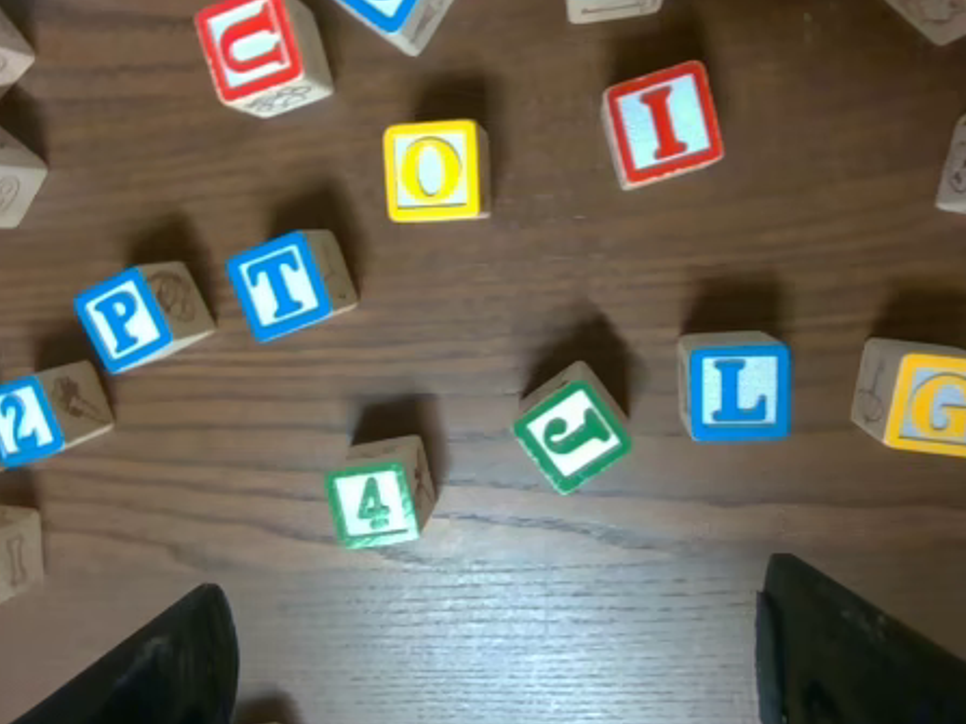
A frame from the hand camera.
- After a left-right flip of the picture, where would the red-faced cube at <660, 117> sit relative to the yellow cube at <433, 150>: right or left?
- left
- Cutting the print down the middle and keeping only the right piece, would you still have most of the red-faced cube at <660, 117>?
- yes
